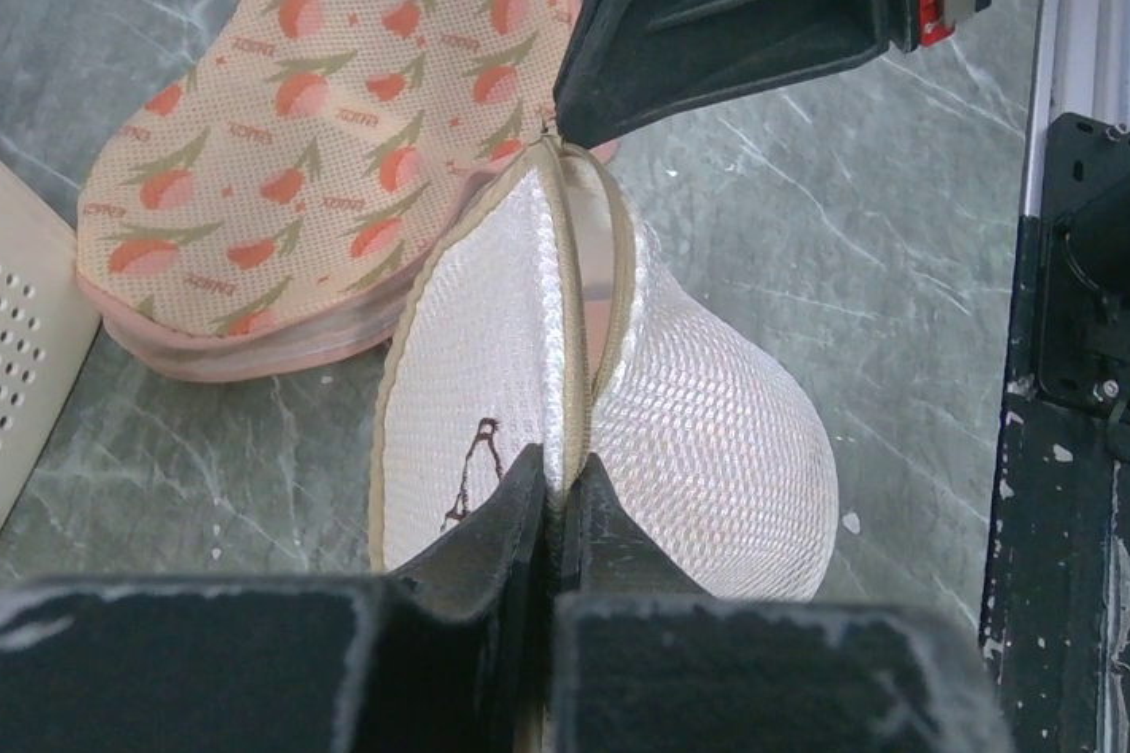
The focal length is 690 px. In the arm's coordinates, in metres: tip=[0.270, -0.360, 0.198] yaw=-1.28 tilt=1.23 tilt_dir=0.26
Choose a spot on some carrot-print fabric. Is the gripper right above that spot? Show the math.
Carrot-print fabric: pixel (272, 189)
Spot straight below the gripper: (567, 464)
Error right in the picture ≈ -0.146 m
Error up in the picture ≈ 0.174 m
Picture right, in the arm's axes = (cos(yaw), sin(yaw)) = (cos(-1.28), sin(-1.28)) = (0.287, -0.958)
Picture up, in the arm's axes = (-sin(yaw), cos(yaw)) = (0.958, 0.287)
Move = error right × picture right + error up × picture up = -0.146 × (0.287, -0.958) + 0.174 × (0.958, 0.287) = (0.125, 0.190) m
Target = tip + move = (0.270, -0.360) + (0.125, 0.190) = (0.395, -0.170) m
Length of the move = √(0.125² + 0.190²) = 0.227 m
Lined up (within 0.02 m)? 0.227 ≥ 0.02, so no
